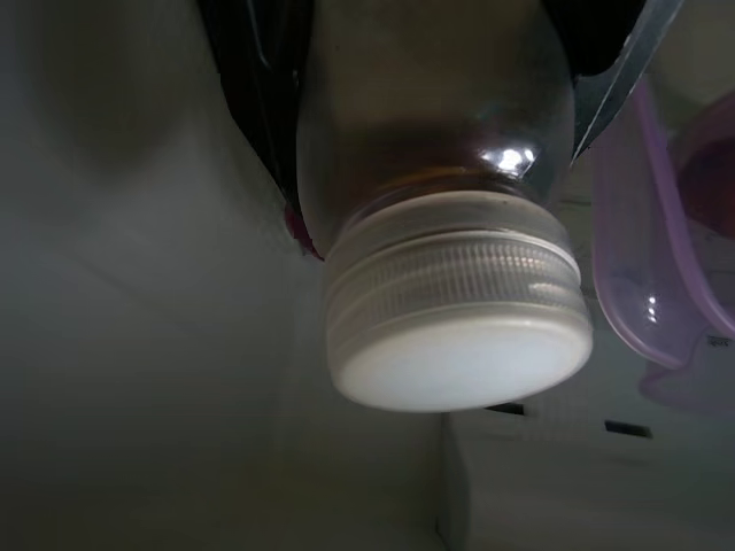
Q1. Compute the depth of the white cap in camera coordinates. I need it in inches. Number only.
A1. 2.2

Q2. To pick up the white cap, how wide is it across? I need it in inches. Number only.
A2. 1.5

